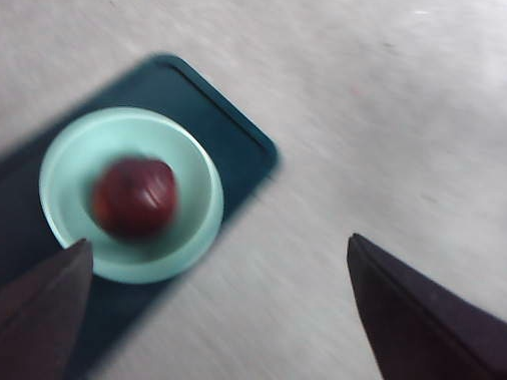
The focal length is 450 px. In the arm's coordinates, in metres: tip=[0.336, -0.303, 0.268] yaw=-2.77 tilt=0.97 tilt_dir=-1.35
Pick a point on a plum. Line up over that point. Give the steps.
Plum: pixel (135, 196)
Where the gripper would land: (149, 373)
Offset right in the picture ≈ -0.023 m
Offset up in the picture ≈ 0.102 m
Picture right, in the arm's axes = (cos(yaw), sin(yaw)) = (cos(-2.77), sin(-2.77)) = (-0.932, -0.363)
Picture up, in the arm's axes = (-sin(yaw), cos(yaw)) = (0.363, -0.932)
Move = offset right · picture right + offset up · picture up = -0.023 · (-0.932, -0.363) + 0.102 · (0.363, -0.932) = (0.058, -0.087) m
New position = tip + move = (0.336, -0.303) + (0.058, -0.087) = (0.394, -0.390) m
Length of the move = √(0.058² + (-0.087)²) = 0.105 m
Lined up before moving (within 0.02 m)? 0.105 ≥ 0.02, so no
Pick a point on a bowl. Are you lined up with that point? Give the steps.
Bowl: pixel (195, 150)
Where the gripper would land: (149, 373)
Offset right in the picture ≈ 0.017 m
Offset up in the picture ≈ 0.147 m
Picture right, in the arm's axes = (cos(yaw), sin(yaw)) = (cos(-2.77), sin(-2.77)) = (-0.932, -0.363)
Picture up, in the arm's axes = (-sin(yaw), cos(yaw)) = (0.363, -0.932)
Move = offset right · picture right + offset up · picture up = 0.017 · (-0.932, -0.363) + 0.147 · (0.363, -0.932) = (0.038, -0.143) m
New position = tip + move = (0.336, -0.303) + (0.038, -0.143) = (0.374, -0.446) m
Length of the move = √(0.038² + (-0.143)²) = 0.148 m
Lined up (within 0.02 m)? 0.148 ≥ 0.02, so no
